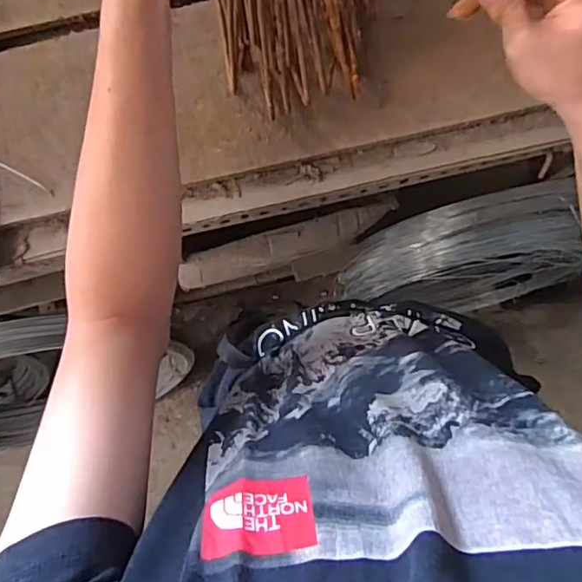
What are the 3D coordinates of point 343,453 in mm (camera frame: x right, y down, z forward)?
(28, 87, 305)

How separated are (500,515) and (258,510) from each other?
0.11m

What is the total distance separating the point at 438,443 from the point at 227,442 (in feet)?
0.40

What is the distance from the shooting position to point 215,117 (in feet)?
1.64

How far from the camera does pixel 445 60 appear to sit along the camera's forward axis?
19.56 inches

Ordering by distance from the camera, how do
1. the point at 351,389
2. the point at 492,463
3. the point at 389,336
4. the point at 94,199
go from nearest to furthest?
the point at 492,463 < the point at 94,199 < the point at 351,389 < the point at 389,336

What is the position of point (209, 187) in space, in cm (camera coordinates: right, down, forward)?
(-7.3, -9.3, 50.5)

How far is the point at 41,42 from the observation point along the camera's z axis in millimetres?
515

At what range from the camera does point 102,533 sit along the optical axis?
25.5cm

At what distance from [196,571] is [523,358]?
1.42 m

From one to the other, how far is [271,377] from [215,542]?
21.3 centimetres

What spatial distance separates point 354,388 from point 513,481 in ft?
0.39

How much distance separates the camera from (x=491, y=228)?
2.331 feet

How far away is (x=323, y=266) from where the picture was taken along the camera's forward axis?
112.5 centimetres

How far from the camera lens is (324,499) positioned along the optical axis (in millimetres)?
259

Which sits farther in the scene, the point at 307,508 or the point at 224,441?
the point at 224,441

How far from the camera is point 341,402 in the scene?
359mm

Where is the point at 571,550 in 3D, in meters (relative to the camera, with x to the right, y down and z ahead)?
(0.113, 0.105, 0.232)

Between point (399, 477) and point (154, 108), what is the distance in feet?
0.80

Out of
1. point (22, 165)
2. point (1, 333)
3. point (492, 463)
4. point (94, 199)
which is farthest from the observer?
point (1, 333)

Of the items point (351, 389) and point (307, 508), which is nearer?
point (307, 508)

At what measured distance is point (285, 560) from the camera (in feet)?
0.75

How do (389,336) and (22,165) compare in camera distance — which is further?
(22,165)
